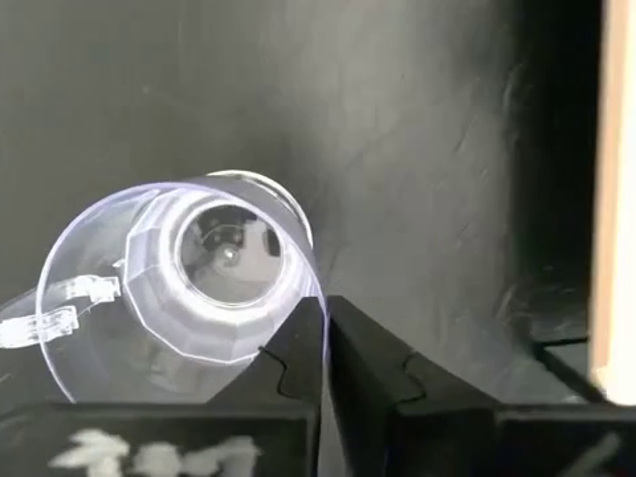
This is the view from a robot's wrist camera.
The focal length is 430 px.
Distance of the surface at (508, 428) from camera < 7.1 cm? Answer yes or no.
Yes.
Depth ordering question: the surface at (317, 354) in front of the surface at (36, 100) relative to the camera? Answer yes or no.
Yes.
Straight-line distance, the surface at (36, 100) to the surface at (274, 353)?
17.6 cm.
What's the camera depth reading for the surface at (611, 233)?
17.0 cm.
Give an estimate of the distance between the surface at (317, 354) and the surface at (447, 361).
16.8 cm.
Judging from the image, how far is the surface at (508, 428) from the surface at (611, 233)?
16.4 cm.
What's the camera-distance offset of the surface at (447, 361) beyond the surface at (274, 353)?
15.0 cm.
